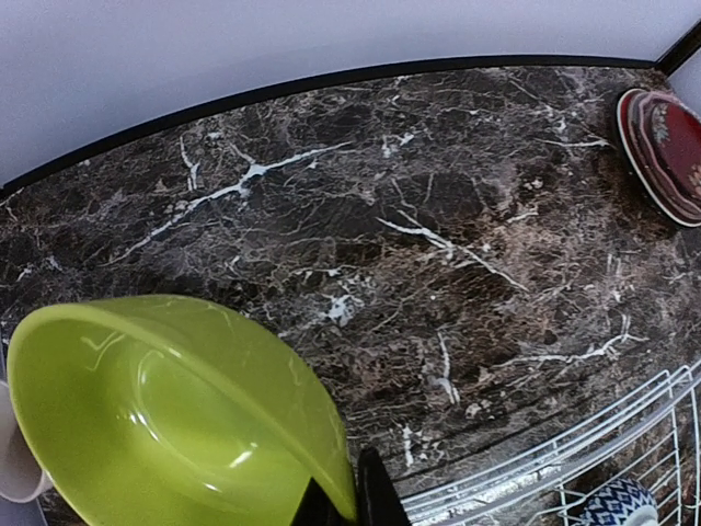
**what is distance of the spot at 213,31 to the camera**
30.3 cm.

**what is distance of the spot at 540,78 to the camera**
42.0 cm.

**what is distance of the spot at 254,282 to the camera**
34.2 cm.

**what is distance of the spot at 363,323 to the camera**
33.8 cm.

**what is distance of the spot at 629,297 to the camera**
35.7 cm.

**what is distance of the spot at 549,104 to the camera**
41.0 cm.

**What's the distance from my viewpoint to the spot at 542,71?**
42.4 cm.

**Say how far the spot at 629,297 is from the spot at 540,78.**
30.8 cm.

